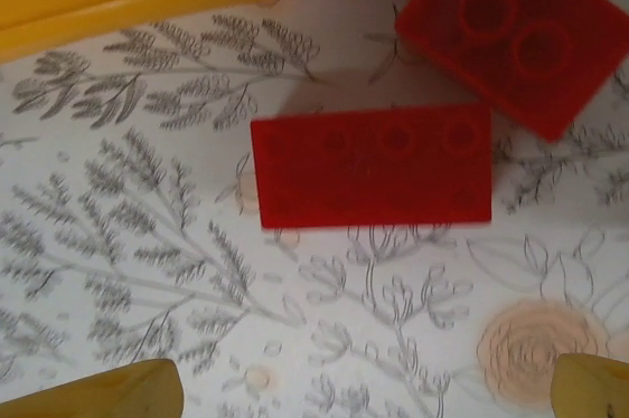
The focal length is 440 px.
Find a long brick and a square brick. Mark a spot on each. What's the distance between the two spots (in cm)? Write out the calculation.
Long brick: at (369, 165), depth ≈ 11.5 cm
Square brick: at (520, 31), depth ≈ 10.1 cm
Difference across the image ≈ 4.6 cm
Depth difference = 11.5 - 10.1 = 1.4 cm
Total distance = sqrt(difference across the image^2 + depth difference^2) = sqrt(4.6^2 + 1.4^2) = 4.8 cm
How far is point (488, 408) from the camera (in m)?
0.146
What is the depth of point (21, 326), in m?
0.167
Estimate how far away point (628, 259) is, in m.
0.129
